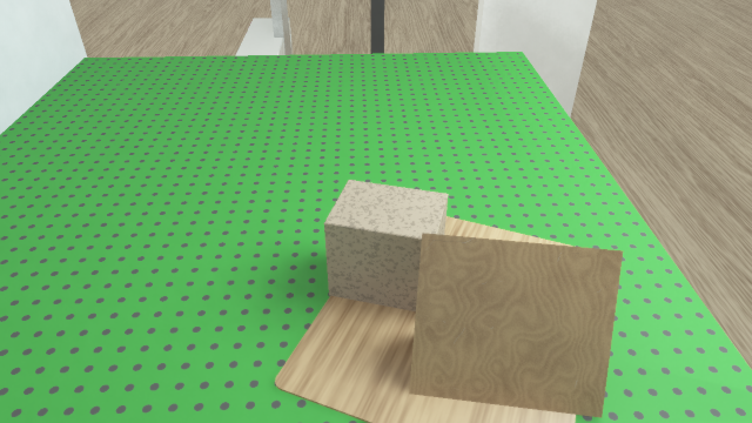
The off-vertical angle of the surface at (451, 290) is 29 deg.
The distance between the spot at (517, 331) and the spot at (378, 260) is 0.13 metres.
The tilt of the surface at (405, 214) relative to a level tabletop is 0 deg.
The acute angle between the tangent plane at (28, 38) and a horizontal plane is 90 deg.
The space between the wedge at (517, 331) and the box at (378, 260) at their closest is 0.02 metres.
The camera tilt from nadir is 54 deg.
